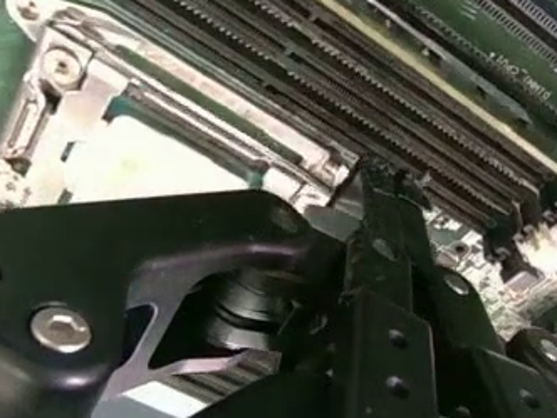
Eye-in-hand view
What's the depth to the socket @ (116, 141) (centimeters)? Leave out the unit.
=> 17.1
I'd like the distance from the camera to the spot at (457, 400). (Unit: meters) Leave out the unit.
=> 0.096
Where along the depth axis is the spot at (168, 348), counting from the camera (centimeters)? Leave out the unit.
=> 10.3
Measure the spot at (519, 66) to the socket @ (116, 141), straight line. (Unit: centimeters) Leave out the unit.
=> 9.9
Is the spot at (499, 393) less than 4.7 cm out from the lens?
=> No.
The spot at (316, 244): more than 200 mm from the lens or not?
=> No.
